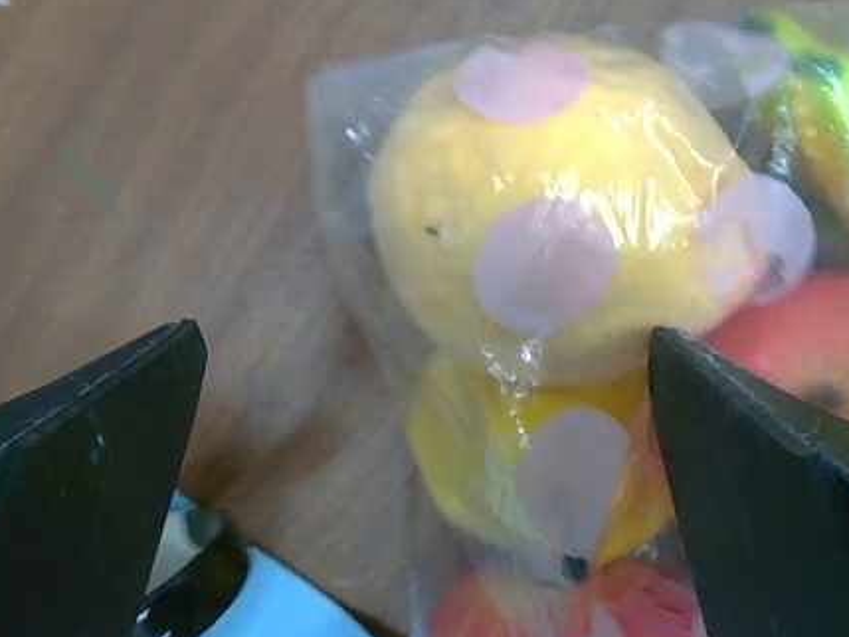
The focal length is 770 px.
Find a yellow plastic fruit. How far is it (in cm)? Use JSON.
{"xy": [547, 467], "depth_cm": 15.2}
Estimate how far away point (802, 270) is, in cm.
15.3
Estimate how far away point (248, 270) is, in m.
0.245
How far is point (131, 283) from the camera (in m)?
0.245
